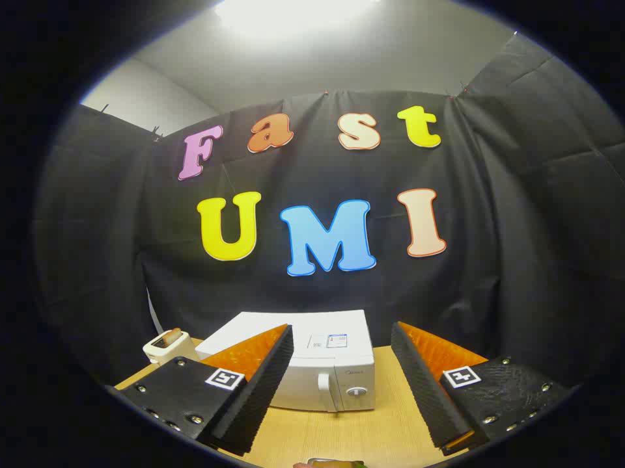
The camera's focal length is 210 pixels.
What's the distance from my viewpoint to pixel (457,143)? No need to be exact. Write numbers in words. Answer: seventy-one centimetres
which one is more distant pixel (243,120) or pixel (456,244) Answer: pixel (243,120)
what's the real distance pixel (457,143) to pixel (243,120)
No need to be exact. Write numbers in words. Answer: one hundred five centimetres
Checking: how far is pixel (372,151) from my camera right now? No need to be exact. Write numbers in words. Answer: eighty-one centimetres
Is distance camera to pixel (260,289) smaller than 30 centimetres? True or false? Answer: false
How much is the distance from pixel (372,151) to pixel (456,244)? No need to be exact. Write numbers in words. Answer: fifty-five centimetres
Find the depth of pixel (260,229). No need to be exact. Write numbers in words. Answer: eighty-two centimetres
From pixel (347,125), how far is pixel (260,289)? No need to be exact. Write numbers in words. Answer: eighty-nine centimetres
